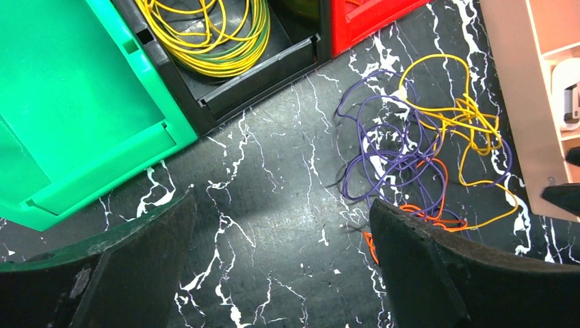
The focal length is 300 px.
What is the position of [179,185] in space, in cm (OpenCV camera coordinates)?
(-8.6, 1.5, 24.1)

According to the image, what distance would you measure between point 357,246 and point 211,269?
133 millimetres

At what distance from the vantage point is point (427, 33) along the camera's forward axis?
285 millimetres

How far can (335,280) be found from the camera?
0.894 ft

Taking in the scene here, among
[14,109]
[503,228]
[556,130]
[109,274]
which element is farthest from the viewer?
[503,228]

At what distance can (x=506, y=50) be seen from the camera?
0.287m

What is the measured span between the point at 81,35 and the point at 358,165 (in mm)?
248

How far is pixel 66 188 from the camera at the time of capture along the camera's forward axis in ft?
0.605

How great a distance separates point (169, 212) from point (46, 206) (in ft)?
0.401

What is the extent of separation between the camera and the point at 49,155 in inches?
8.58

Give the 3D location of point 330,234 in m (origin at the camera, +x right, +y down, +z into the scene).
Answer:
(0.042, 0.061, 0.270)

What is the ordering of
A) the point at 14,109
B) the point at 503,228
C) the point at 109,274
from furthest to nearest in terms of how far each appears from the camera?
the point at 503,228 → the point at 14,109 → the point at 109,274

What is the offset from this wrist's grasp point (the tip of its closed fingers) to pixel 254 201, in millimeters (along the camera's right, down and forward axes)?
(-24, 12, 105)

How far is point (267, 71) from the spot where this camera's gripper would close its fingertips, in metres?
0.106

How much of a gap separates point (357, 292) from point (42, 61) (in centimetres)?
32.2

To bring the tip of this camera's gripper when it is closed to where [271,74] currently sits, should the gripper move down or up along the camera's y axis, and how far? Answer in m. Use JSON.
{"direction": "up", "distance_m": 0.085}

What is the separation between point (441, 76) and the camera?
0.290 metres

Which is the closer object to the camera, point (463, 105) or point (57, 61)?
point (57, 61)

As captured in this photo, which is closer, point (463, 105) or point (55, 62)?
point (55, 62)

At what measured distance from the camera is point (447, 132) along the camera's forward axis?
0.962 feet

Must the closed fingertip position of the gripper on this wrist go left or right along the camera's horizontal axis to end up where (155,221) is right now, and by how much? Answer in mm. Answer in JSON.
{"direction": "left", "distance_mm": 45}

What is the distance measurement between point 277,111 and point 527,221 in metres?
0.298

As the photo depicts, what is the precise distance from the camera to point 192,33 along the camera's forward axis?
224mm

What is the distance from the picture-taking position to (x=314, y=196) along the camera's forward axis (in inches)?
10.46

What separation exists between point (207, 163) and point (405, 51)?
0.212 metres

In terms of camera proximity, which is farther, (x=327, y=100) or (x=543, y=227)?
(x=543, y=227)

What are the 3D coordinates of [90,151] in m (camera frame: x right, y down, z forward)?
(-0.148, -0.012, 0.224)
